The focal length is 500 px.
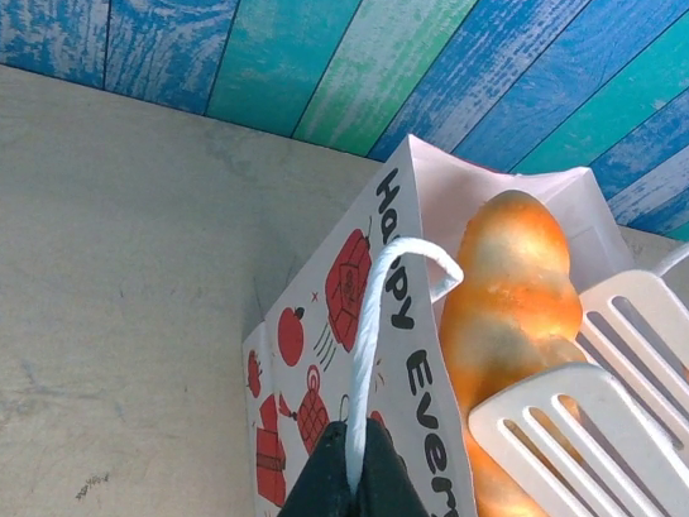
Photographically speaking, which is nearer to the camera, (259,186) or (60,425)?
(60,425)

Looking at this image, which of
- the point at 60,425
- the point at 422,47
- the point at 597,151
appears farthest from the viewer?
the point at 597,151

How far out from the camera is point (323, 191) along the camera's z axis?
0.516 m

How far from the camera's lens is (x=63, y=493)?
1.001ft

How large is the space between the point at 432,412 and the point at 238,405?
26.0cm

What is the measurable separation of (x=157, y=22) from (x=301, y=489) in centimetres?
45.3

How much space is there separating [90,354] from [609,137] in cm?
60.5

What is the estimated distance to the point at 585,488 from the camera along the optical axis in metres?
0.151

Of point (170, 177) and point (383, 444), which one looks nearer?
point (383, 444)

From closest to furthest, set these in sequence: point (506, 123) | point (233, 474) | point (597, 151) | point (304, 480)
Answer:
1. point (304, 480)
2. point (233, 474)
3. point (506, 123)
4. point (597, 151)

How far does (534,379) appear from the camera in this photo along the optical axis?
14.1cm

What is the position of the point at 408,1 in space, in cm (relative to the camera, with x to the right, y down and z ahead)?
(5.6, -22.1, 43.0)

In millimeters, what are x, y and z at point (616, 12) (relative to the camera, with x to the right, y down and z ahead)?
(249, -226, 453)

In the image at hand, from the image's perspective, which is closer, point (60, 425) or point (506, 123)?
point (60, 425)

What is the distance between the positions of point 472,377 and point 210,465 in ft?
0.832

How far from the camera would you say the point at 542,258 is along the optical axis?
6.86 inches

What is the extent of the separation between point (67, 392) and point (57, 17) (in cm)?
30.4

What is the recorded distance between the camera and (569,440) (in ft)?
0.484

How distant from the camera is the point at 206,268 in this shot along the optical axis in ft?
1.375

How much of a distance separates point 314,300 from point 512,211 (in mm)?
124

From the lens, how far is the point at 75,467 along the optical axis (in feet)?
1.030

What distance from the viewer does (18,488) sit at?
296mm

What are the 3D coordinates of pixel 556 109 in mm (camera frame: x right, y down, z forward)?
(238, -167, 554)
